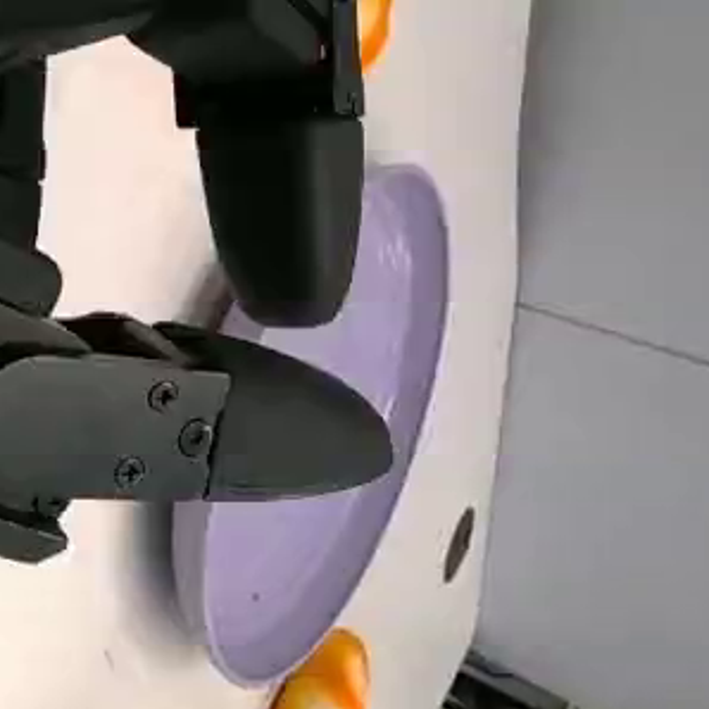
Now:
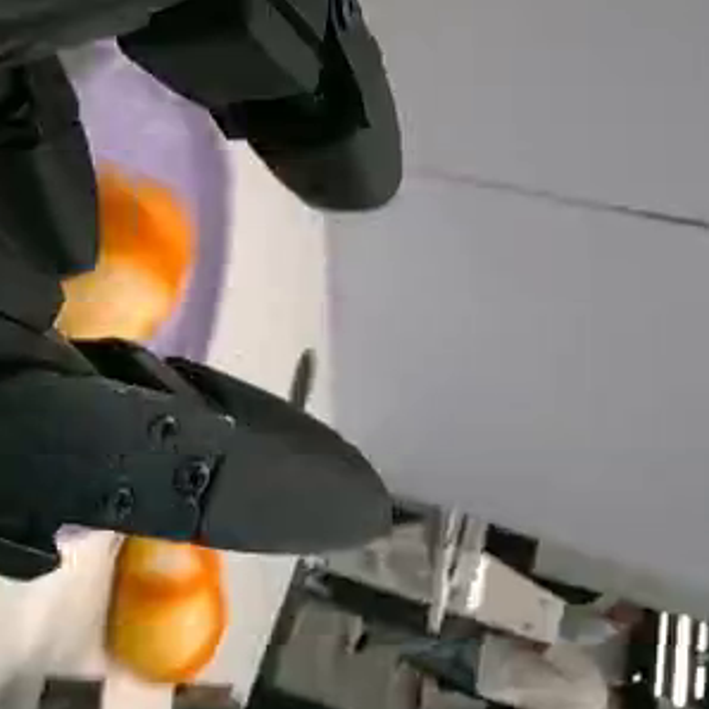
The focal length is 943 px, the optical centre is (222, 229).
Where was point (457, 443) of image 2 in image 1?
[619, 643]
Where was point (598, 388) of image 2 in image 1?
out of view
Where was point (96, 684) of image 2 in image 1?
out of view
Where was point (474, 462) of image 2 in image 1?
[636, 668]
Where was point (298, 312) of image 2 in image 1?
[467, 468]
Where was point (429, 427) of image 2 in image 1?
[588, 618]
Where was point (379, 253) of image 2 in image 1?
[561, 419]
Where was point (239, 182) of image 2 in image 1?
[437, 323]
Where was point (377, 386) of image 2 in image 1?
[535, 563]
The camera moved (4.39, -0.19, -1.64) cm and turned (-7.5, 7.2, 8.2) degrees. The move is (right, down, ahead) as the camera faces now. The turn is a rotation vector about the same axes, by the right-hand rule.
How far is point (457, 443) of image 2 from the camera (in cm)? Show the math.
Match in image 1: (619, 643)
Lens distortion: too large to triangulate
Estimated depth ≈ 75.6 cm
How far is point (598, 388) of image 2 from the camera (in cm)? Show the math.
Match in image 1: out of view, so can't triangulate
Estimated depth ≈ 66.5 cm
